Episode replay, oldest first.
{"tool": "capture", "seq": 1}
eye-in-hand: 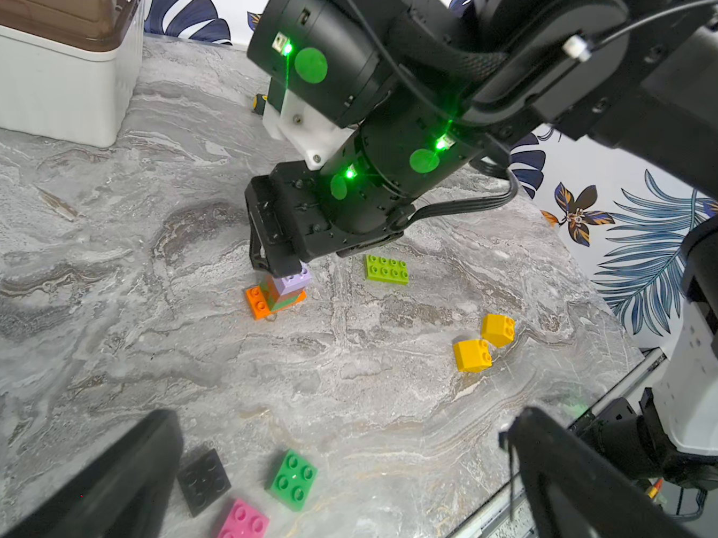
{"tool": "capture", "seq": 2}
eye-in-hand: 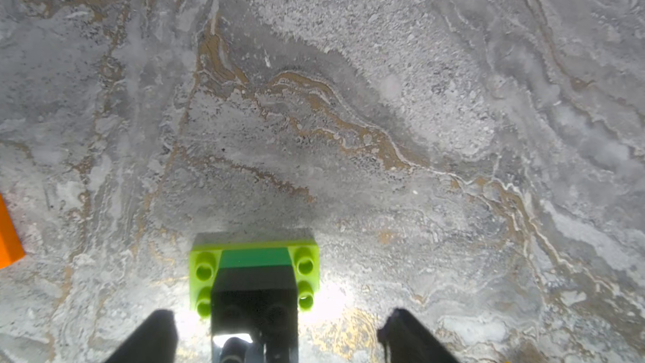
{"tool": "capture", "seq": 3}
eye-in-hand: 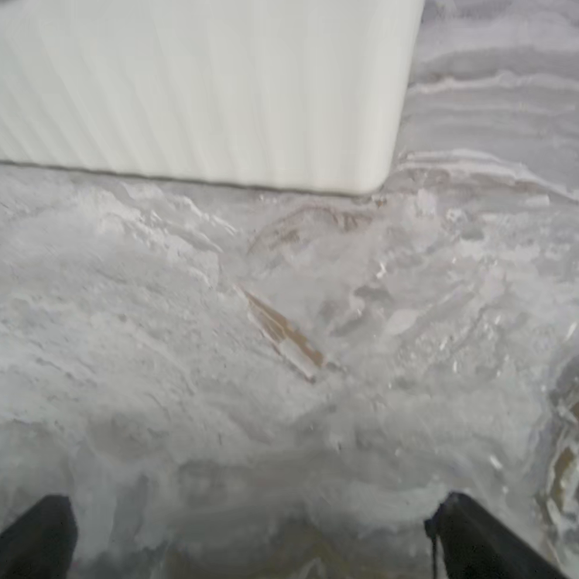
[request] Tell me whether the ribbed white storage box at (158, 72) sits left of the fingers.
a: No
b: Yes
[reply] b
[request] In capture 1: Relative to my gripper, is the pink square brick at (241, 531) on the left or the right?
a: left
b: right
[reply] a
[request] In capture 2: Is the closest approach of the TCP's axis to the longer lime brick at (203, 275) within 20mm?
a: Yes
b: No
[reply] b
